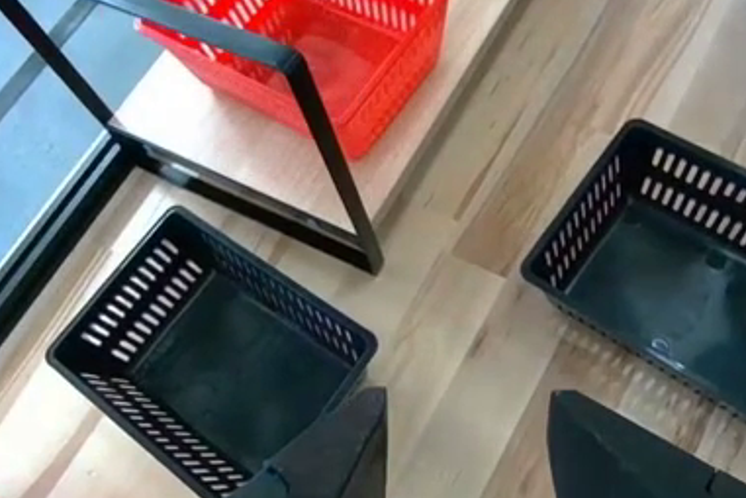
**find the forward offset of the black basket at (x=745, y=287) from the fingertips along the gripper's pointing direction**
about 0.248m

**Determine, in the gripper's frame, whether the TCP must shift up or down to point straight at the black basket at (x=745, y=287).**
down

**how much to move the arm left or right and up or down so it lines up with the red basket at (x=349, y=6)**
left: 0.059m, up: 0.101m

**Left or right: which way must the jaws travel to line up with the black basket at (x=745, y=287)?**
right

